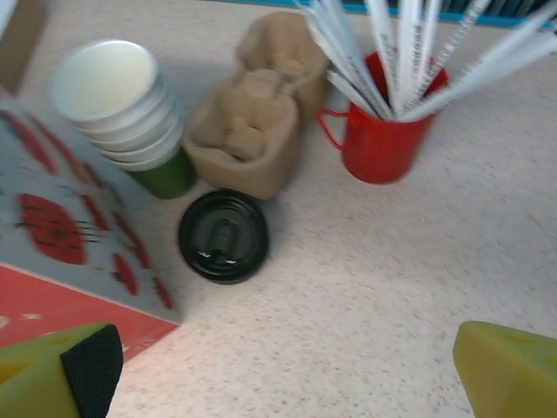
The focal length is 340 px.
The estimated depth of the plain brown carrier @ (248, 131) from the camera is 14.8 inches.
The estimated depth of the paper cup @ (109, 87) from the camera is 11.7 inches.
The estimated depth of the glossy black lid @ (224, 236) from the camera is 13.7 inches.
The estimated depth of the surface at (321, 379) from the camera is 12.9 inches.
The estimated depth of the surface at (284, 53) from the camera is 16.3 inches.
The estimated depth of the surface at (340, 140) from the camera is 17.1 inches.
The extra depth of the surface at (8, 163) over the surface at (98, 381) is 4.5 inches.
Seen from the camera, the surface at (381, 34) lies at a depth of 12.8 inches.
